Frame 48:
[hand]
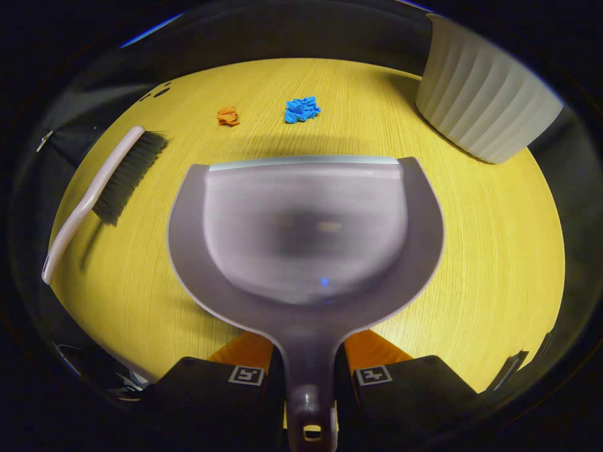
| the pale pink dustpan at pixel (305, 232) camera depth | 0.155 metres |
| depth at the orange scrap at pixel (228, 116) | 0.193 metres |
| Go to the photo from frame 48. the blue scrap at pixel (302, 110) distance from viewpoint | 0.187 metres |
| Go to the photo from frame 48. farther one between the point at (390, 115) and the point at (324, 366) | the point at (390, 115) |
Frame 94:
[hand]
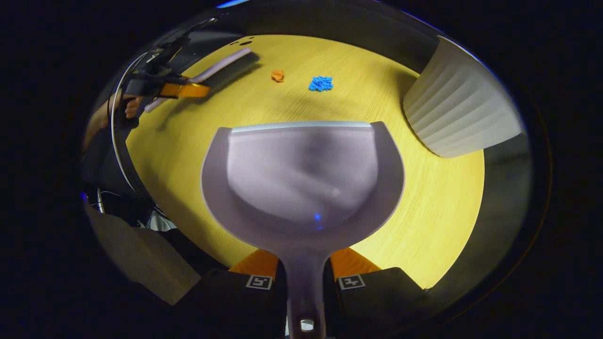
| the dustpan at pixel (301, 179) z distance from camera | 0.170 metres |
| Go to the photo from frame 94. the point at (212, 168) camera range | 0.143 metres |
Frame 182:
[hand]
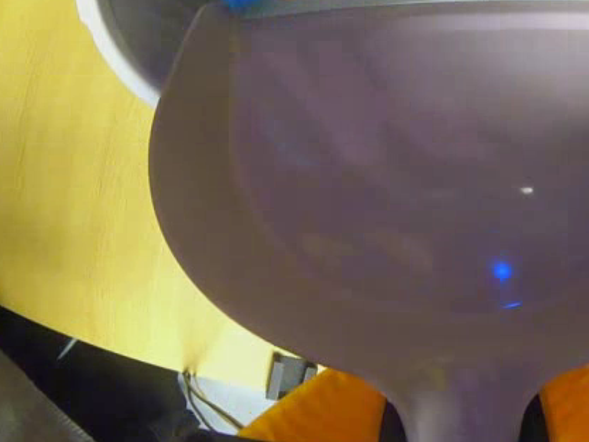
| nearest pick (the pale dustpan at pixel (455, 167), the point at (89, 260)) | the pale dustpan at pixel (455, 167) |
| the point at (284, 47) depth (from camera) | 0.170 metres |
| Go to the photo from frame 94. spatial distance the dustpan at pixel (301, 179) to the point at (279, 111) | 0.139 metres |
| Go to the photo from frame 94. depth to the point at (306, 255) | 0.101 metres |
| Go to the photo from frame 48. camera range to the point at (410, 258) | 0.131 metres |
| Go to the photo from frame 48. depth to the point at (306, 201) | 0.161 metres |
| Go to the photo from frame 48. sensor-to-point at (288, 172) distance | 0.163 metres |
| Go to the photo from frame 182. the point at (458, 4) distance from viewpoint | 0.138 metres |
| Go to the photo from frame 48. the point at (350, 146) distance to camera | 0.183 metres |
